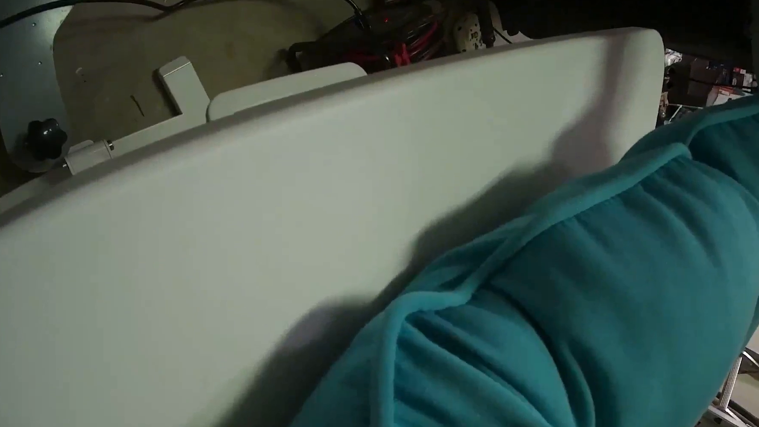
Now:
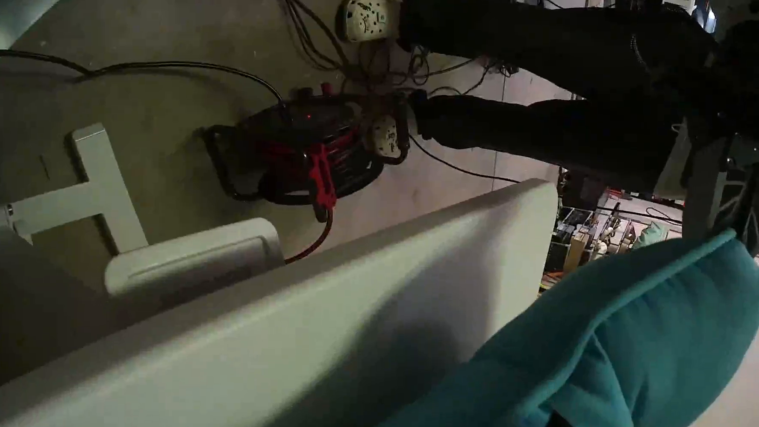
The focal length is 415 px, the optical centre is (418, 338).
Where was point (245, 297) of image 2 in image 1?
[356, 85]
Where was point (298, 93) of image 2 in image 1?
[374, 1]
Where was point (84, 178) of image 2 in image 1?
[177, 110]
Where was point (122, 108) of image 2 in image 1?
[203, 39]
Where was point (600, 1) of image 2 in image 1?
out of view
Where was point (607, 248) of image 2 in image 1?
hidden
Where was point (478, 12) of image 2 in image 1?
out of view
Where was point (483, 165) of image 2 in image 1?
hidden
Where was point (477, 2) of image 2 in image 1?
out of view
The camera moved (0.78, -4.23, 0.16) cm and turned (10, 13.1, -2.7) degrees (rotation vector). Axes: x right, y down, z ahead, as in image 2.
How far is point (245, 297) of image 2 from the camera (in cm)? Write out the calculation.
Same point in image 1: (356, 85)
Lens distortion: too large to triangulate
Depth by eye ≈ 11.8 cm
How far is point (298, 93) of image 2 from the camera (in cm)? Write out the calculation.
Same point in image 1: (374, 1)
Lens distortion: too large to triangulate
Depth by eye ≈ 97.8 cm
